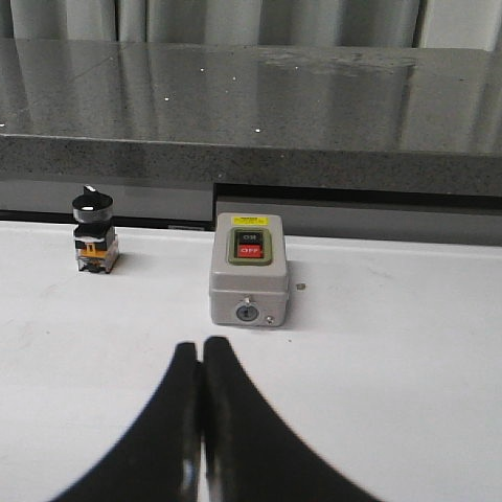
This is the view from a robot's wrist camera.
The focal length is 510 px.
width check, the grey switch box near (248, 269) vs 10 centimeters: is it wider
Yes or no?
no

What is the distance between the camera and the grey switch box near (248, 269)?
Roughly 37.6 centimeters.

